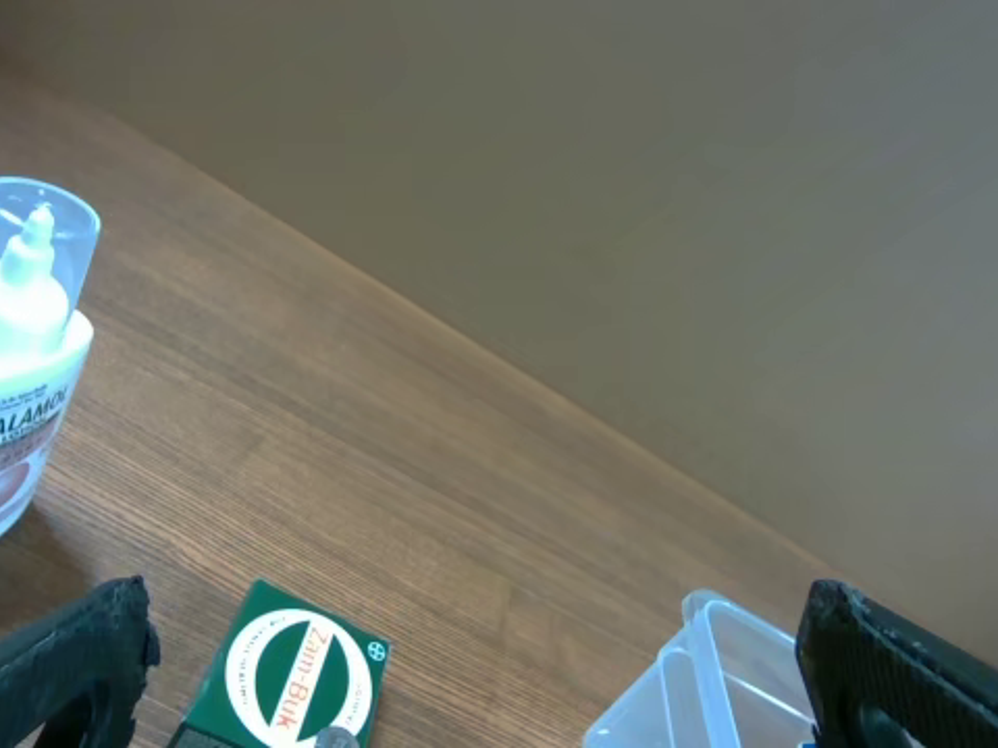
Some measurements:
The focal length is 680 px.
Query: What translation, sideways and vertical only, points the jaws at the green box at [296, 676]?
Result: left: 65 millimetres / down: 129 millimetres
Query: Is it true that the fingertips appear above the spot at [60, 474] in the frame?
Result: no
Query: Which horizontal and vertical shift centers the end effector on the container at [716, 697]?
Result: right: 86 millimetres / down: 139 millimetres
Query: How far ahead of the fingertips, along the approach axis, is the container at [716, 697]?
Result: roughly 96 millimetres
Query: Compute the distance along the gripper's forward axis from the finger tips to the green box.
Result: roughly 96 millimetres
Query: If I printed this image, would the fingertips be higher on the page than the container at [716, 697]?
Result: yes
